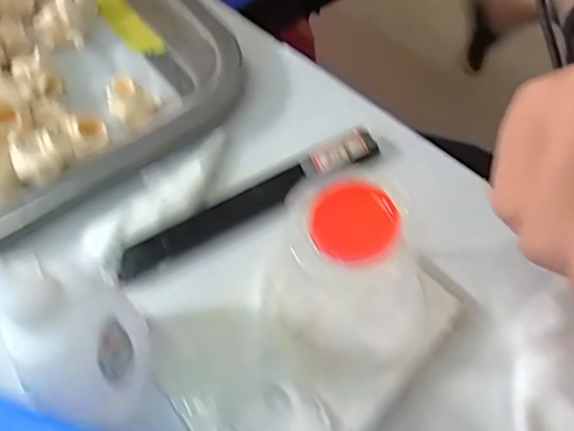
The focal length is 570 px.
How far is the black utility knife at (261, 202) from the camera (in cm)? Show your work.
Edges: (119, 268), (373, 137)
Physical size across the line of sight ≈ 12.1 cm
Size in the image = √((373 − 119)² + (268 − 137)²) = 286 px
Depth = focal length × physical size ÷ size in the image = 570 × 12.1 ÷ 286 = 24.1 cm
